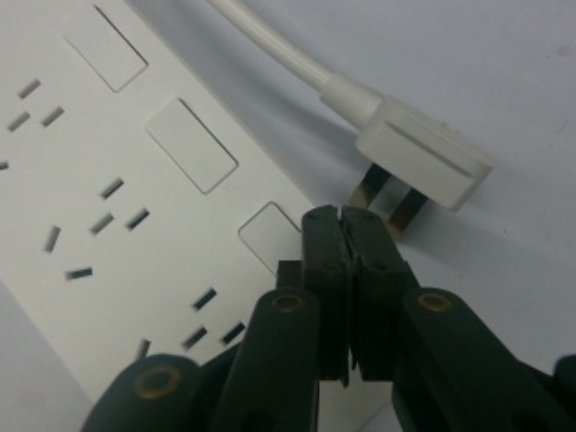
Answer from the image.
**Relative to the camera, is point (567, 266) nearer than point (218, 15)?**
Yes.

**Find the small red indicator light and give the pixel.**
Not visible.

